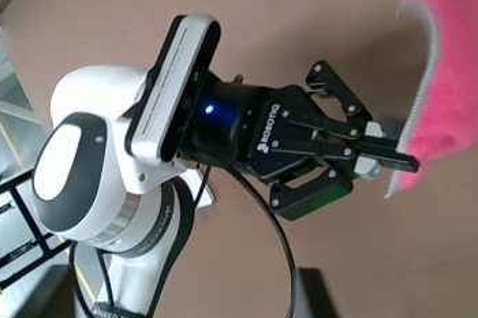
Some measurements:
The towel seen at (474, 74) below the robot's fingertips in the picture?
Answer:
No.
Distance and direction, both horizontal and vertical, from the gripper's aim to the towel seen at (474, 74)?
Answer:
You'd go 197 mm right and 51 mm up.
